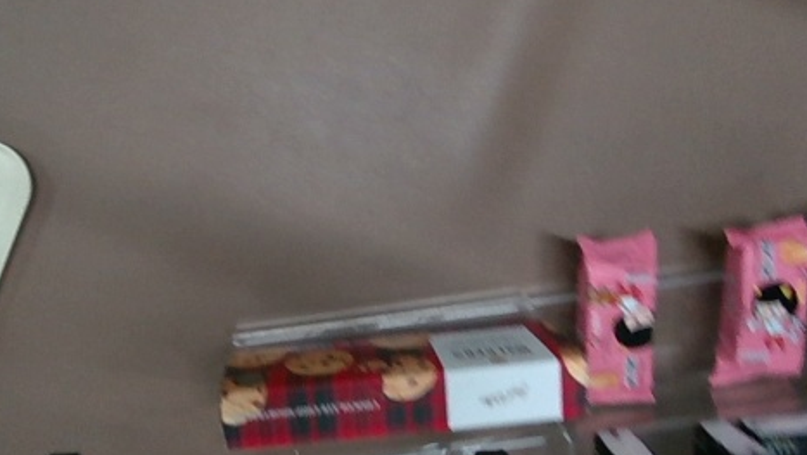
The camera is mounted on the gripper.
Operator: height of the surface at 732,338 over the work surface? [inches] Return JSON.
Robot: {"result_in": 2.3}
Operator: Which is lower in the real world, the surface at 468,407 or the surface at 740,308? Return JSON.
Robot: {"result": "surface at 740,308"}
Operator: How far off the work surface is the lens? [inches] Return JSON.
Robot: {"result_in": 20.6}
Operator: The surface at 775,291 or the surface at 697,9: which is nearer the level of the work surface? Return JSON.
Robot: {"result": "surface at 697,9"}
